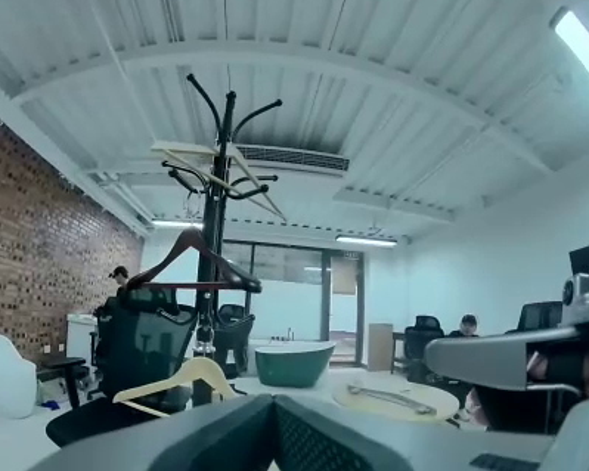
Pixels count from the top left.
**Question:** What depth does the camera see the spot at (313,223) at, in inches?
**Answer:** Around 255.8 inches.

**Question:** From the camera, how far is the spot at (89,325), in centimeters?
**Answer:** It's 286.8 centimeters away.

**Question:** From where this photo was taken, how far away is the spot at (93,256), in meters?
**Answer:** Roughly 3.651 meters.

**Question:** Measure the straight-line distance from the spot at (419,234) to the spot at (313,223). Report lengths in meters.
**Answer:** 3.161 meters or so.

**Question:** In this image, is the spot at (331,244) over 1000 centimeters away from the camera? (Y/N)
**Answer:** N

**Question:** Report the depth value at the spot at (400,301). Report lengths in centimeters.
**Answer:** Estimated at 659.1 centimeters.

